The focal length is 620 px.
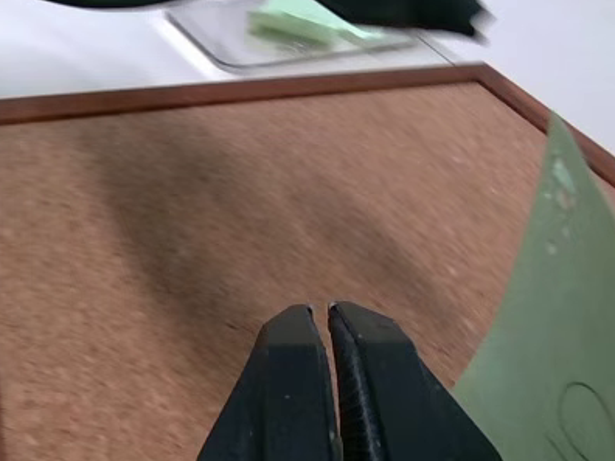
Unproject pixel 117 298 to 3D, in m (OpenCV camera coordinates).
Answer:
(-0.056, 0.020, 0.177)

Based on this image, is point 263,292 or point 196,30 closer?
point 263,292

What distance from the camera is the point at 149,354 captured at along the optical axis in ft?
0.538

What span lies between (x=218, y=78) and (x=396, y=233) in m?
0.146

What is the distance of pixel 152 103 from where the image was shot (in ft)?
0.874

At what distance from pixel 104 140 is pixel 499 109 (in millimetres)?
197

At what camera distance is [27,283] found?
0.176 meters

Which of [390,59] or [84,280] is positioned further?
[390,59]

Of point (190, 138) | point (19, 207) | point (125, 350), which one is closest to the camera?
point (125, 350)

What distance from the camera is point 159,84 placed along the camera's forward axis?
30.6cm

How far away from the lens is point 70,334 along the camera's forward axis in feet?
0.539

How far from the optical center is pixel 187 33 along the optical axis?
0.354 m

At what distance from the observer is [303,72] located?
0.336 meters

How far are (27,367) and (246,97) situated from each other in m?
0.169

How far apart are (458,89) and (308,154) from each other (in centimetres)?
11.8

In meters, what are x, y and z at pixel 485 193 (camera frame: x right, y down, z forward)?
(0.072, -0.015, 0.257)

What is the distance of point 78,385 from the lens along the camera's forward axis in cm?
15.2

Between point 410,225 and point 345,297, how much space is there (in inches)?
1.98

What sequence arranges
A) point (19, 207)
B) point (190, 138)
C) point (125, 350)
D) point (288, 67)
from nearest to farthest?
point (125, 350), point (19, 207), point (190, 138), point (288, 67)

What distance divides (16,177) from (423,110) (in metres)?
0.190

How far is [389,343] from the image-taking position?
80mm

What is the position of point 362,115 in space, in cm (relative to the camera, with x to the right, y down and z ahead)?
(2.5, -5.3, 29.3)

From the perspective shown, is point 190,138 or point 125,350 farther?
point 190,138
